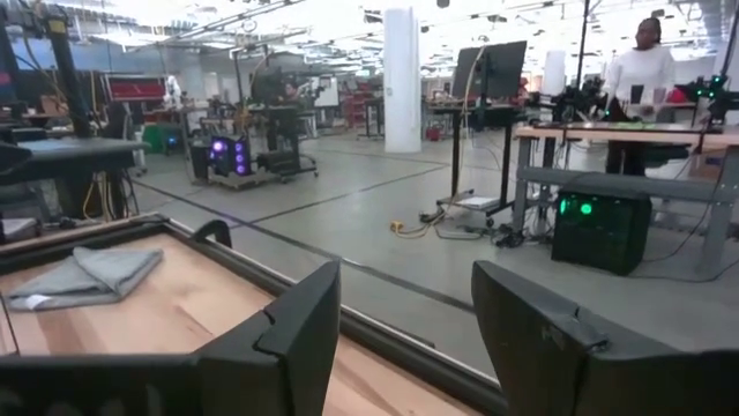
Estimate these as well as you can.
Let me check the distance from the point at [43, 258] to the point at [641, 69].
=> about 3.59 m
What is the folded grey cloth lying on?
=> The folded grey cloth is lying on a wooden surface with a black edge.
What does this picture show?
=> It shows a large, bright workshop with workbenches, computers and equipment, seen past the two dark fingers of a gripper.
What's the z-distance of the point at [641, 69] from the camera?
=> about 2.81 m
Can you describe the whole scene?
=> Two dark gripper fingers are in the foreground, above a black-edged wooden table with a folded grey cloth on it. Beyond them is a wide grey floor with dark lines, a white column, workbenches and computers with glowing green and purple lights. A person in a white top stands behind a bench on the right.
